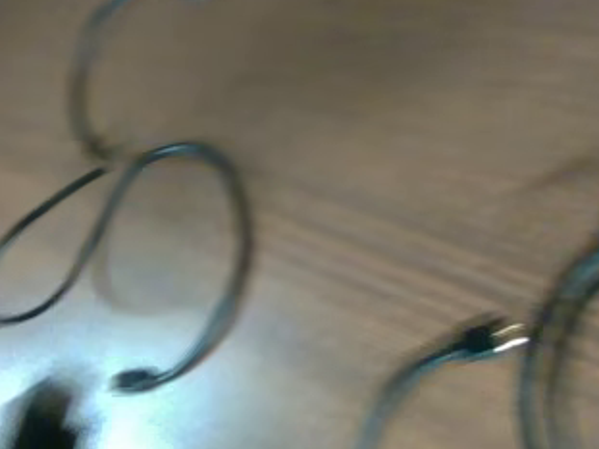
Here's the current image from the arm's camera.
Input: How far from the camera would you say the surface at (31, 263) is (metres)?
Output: Around 0.495 metres
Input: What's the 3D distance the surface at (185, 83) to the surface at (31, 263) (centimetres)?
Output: Around 19.5 centimetres
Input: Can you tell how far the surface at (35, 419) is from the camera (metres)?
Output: Around 0.466 metres
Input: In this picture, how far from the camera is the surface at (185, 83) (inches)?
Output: Around 17.1 inches
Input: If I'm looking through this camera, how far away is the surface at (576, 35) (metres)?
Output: Around 0.303 metres
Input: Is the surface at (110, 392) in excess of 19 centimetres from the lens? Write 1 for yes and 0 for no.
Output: 1
